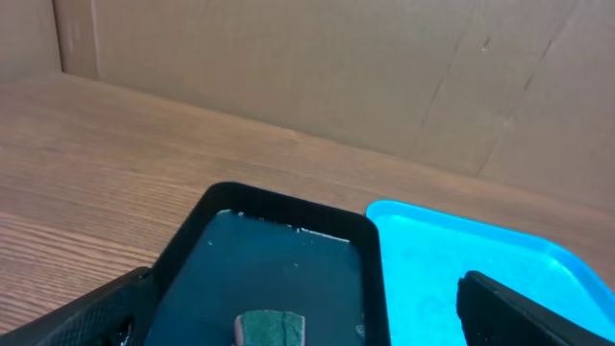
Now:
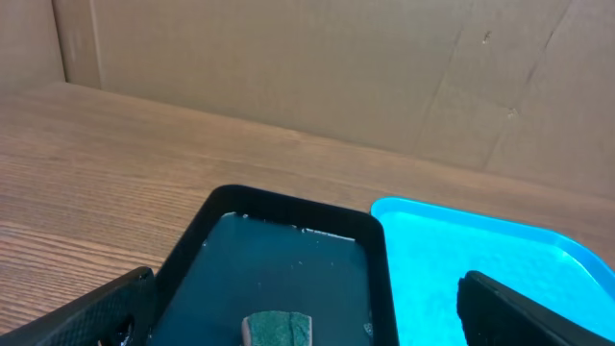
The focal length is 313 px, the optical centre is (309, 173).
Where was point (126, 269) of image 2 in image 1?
[119, 264]
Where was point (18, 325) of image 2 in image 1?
[9, 318]
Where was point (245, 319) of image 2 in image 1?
[238, 317]
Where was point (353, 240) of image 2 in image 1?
[347, 242]
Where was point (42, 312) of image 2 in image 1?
[33, 305]
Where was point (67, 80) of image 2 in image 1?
[64, 70]
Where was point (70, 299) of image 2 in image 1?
[63, 293]
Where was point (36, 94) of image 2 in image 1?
[31, 84]
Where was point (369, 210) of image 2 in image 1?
[364, 213]
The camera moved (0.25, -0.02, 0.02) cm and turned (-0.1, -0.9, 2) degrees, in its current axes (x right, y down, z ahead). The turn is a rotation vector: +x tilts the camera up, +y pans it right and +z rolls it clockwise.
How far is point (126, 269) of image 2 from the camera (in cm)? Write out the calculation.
Match in image 1: (119, 264)
Lens distortion: small
Corrected for the turn = (119, 264) rotated by (0.1, 0.9, -2) degrees = (129, 269)
Parallax in x = 129 − 126 = 3 px, too small to triangulate
Estimated depth ≈ 27.7 cm
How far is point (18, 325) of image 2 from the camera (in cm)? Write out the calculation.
Match in image 1: (9, 318)
Lens distortion: small
Corrected for the turn = (9, 318) rotated by (0.1, 0.9, -2) degrees = (24, 325)
Parallax in x = 24 − 18 = 6 px, too small to triangulate
Estimated depth ≈ 22.2 cm
